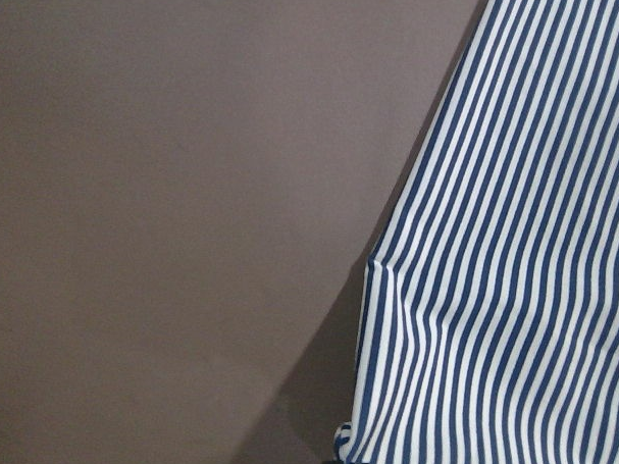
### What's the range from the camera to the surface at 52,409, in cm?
Estimated at 20.5 cm.

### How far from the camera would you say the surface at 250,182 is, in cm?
Looks like 21.5 cm.

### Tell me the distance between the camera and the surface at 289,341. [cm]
21.0 cm or so.

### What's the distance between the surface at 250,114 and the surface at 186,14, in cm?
Estimated: 5.4 cm.

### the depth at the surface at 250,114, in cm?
Roughly 21.7 cm from the viewpoint.

